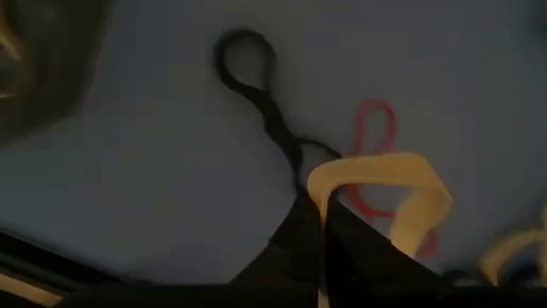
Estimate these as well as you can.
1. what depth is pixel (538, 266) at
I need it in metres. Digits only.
0.266
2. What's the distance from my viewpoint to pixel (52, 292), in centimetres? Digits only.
29.3
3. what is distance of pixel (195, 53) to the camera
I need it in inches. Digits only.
9.9
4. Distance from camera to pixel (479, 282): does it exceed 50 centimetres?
no
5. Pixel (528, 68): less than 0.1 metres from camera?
no
